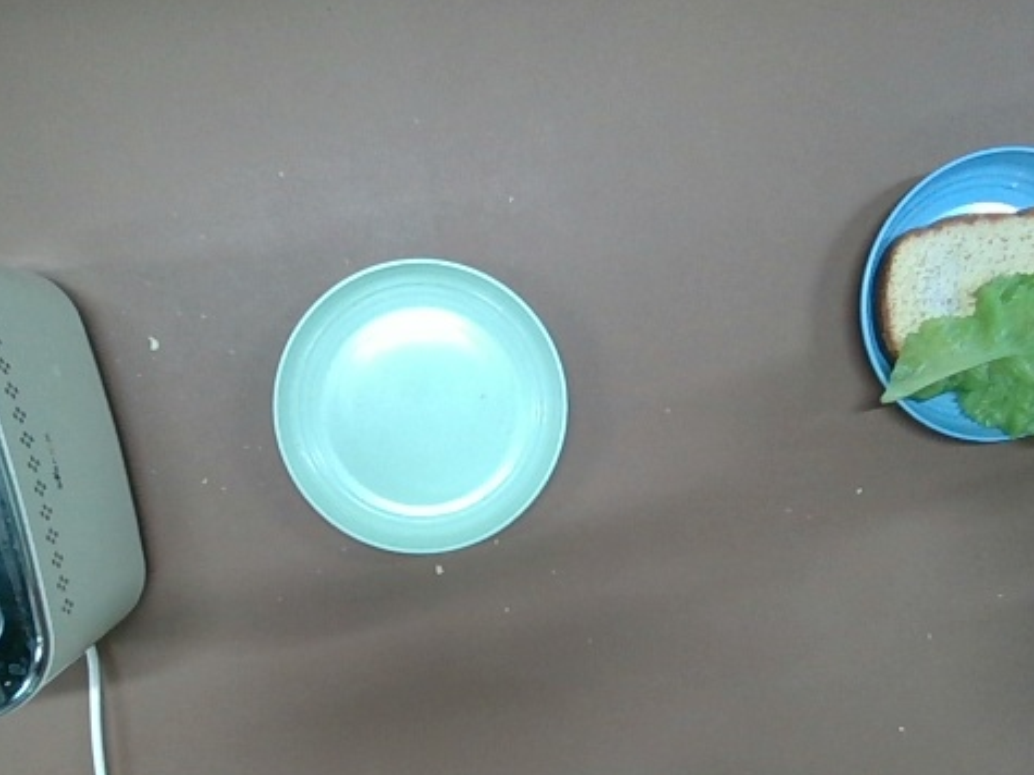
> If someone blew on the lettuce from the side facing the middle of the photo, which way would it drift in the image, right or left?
right
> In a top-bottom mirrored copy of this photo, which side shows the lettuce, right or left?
right
